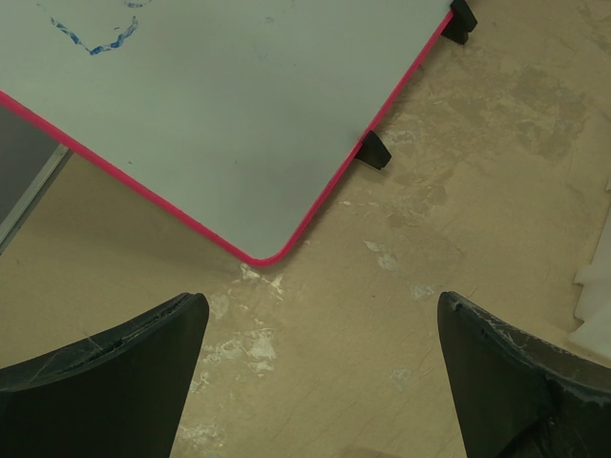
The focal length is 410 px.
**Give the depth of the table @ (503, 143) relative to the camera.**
35.1 cm

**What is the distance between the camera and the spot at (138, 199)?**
36.3 cm

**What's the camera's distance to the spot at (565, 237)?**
32.7 cm

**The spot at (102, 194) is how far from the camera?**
36.7 cm

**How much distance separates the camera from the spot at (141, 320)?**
11.3 cm

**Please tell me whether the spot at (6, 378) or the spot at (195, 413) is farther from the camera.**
the spot at (195, 413)

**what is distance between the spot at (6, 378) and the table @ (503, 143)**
37.2 cm

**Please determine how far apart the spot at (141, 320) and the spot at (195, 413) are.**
23.9 cm

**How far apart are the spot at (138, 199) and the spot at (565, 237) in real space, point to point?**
36.4 cm

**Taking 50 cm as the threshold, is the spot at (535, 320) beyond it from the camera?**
no

